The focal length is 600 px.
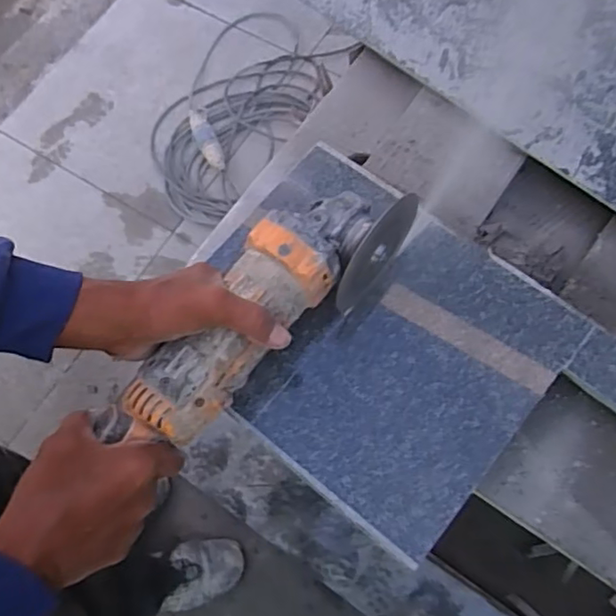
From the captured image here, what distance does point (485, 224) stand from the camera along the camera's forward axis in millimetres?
567

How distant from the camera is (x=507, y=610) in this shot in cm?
107.2

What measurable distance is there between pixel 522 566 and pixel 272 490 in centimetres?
49.9

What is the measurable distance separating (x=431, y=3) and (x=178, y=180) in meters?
0.96

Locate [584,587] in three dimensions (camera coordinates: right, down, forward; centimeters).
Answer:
(51.5, 52.2, 111.5)

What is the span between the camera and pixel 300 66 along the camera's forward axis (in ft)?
5.17

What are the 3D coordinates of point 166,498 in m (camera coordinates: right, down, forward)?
(-0.281, 0.376, 1.183)

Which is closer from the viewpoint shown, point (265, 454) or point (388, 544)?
point (388, 544)

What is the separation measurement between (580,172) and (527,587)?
874mm

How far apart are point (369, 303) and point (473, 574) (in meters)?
0.82

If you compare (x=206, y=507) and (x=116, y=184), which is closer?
(x=206, y=507)

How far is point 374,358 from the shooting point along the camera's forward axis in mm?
506

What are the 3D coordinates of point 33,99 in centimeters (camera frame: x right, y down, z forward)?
(-75.6, -57.5, 164.6)

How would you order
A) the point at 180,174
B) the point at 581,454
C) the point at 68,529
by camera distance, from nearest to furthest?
1. the point at 68,529
2. the point at 581,454
3. the point at 180,174

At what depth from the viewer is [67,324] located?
15.37 inches

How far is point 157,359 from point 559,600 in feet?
3.35

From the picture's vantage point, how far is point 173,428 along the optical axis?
1.387 feet

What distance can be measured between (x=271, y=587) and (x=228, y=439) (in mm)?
294

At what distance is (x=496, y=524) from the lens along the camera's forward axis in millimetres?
1174

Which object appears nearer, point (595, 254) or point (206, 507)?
point (595, 254)

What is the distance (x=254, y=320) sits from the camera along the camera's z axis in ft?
1.40

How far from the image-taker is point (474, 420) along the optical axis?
0.48 metres

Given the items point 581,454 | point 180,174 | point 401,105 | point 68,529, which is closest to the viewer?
point 68,529
